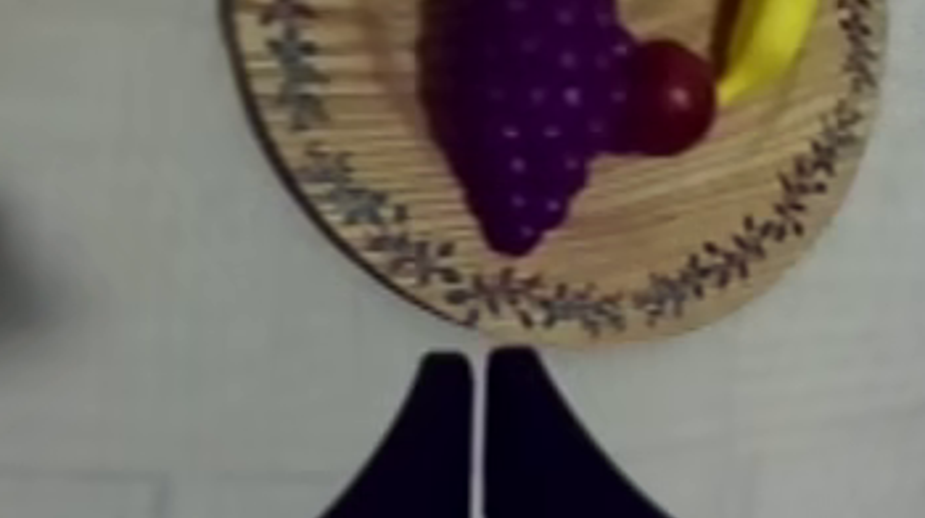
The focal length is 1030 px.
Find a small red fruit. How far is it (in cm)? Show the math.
Pixel: (669, 112)
Opposite edges: (669, 40), (669, 154)
Size in the image = 154 − 40 = 114 px
Physical size ≈ 4.7 cm
Depth = focal length × physical size / size in the image = 1030 × 4.7 / 114 = 42.5 cm
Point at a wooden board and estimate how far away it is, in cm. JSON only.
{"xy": [688, 231], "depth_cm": 45.2}
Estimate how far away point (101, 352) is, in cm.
37.5
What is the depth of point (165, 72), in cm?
39.5
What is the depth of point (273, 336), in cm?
39.8
